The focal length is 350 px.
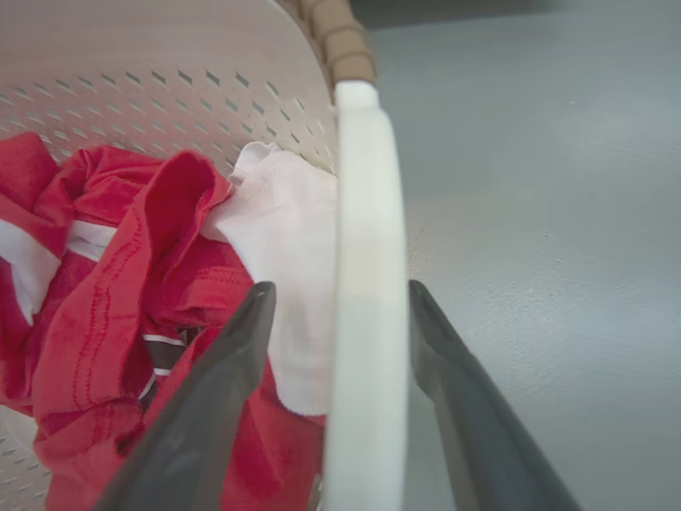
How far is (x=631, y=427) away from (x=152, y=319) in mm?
250

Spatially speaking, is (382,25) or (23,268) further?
(382,25)

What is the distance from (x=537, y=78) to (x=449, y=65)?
60mm

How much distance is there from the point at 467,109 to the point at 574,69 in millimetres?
75

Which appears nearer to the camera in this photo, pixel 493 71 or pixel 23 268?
pixel 23 268

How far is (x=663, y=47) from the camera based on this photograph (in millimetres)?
228

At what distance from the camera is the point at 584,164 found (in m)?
0.22

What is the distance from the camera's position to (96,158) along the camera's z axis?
0.19 m

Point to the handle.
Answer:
[368,284]

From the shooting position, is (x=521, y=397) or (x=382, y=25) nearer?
(x=521, y=397)

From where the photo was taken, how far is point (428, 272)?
220 mm

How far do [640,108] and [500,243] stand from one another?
12.6 centimetres

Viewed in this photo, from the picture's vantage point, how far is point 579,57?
0.24m

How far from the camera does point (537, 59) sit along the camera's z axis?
0.24 meters

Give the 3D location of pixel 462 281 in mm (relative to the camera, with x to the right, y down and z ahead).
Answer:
(76, 16, 214)

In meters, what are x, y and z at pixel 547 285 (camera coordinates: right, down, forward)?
(0.123, 0.018, 0.204)

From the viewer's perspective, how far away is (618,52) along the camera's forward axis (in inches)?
9.17

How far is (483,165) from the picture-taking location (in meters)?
0.23
